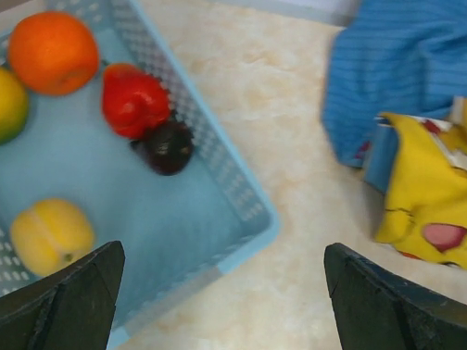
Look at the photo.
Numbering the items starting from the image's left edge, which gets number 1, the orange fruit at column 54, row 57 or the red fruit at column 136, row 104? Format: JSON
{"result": "the orange fruit"}
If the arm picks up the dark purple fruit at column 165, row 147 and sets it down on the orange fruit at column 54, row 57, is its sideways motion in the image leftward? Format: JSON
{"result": "yes"}
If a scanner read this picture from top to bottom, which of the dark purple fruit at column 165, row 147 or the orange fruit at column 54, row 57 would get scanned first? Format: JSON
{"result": "the orange fruit"}
